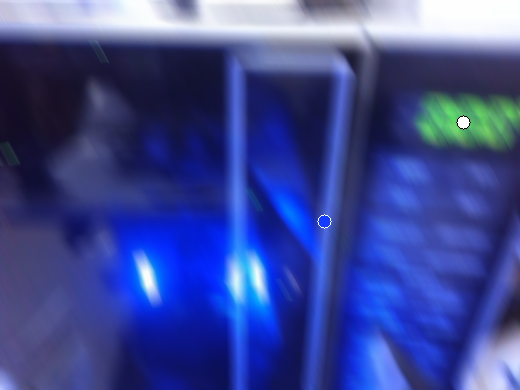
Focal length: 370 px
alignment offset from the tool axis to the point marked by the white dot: 87 mm right and 29 mm up
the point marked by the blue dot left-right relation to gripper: right
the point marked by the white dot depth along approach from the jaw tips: 81 mm
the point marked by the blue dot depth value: 141 mm
